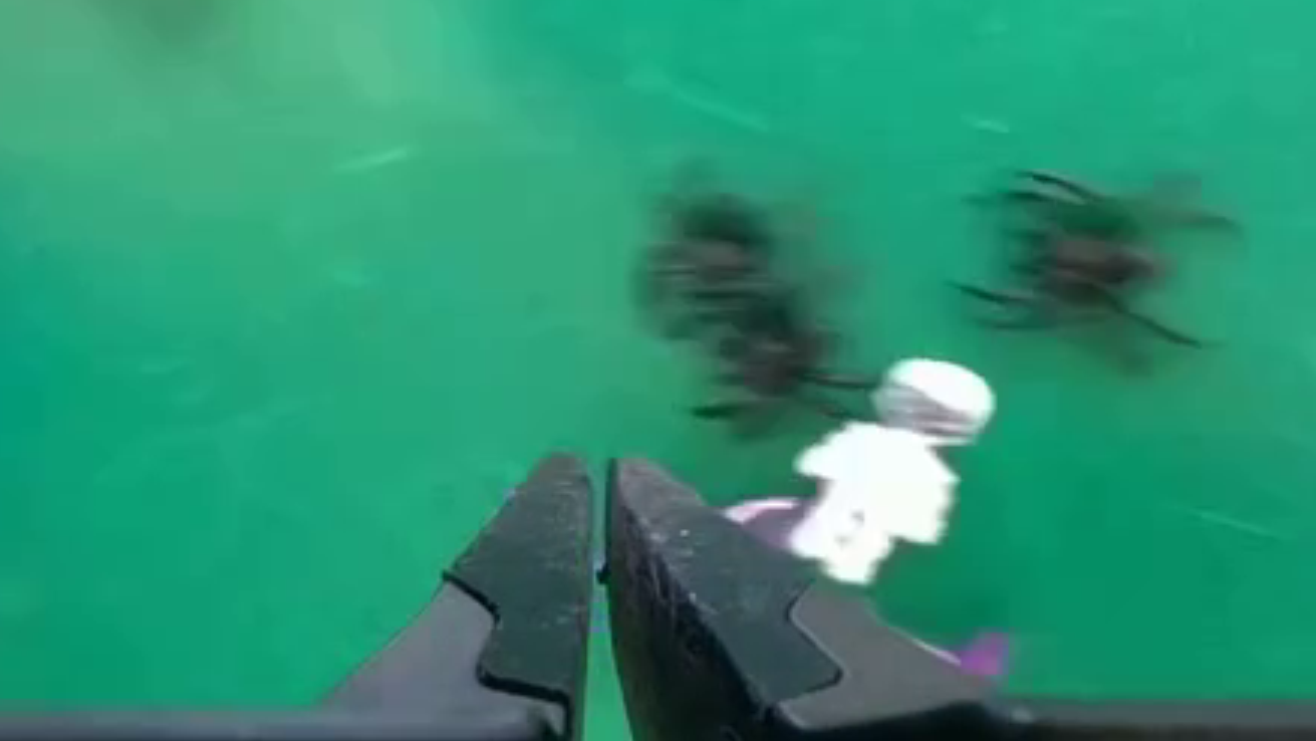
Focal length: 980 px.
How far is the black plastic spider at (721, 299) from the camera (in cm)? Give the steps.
True size ≈ 4.0 cm
Edges: (663, 206), (787, 405)
Apparent size = √((787 − 663)² + (405 − 206)²) = 234 px
Distance from the camera = focal length × true size ÷ apparent size = 980 × 4.0 ÷ 234 = 16.8 cm
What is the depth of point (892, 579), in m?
0.151
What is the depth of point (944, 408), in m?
0.149
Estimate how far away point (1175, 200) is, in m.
0.138
